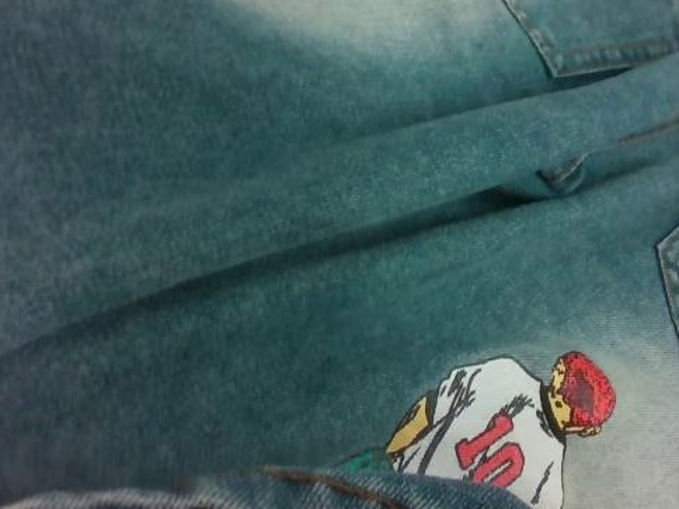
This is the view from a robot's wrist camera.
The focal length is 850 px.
**Question:** What distance is pixel (542, 383) from the camera at? Report lengths in inches.
**Answer:** 10.5 in

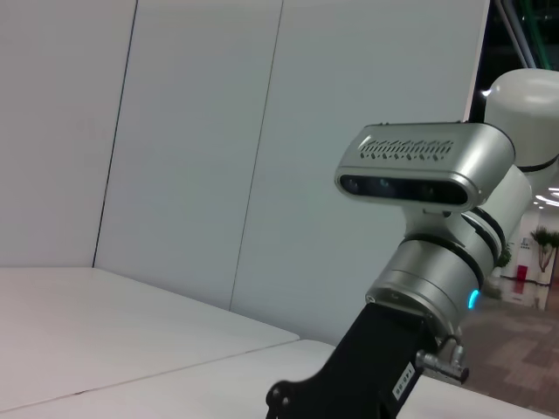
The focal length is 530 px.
**Question:** What distance is pixel (248, 255) from the camera at? Report lengths in inches.
**Answer:** 41.9 in

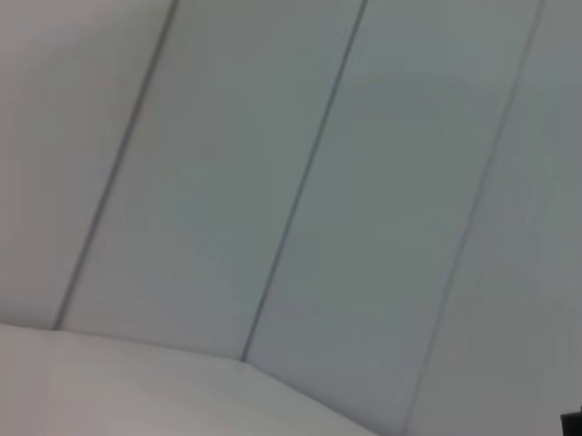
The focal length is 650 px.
**Question:** What distance is pixel (512, 334) from the camera at? Report lengths in inches.
**Answer:** 38.2 in

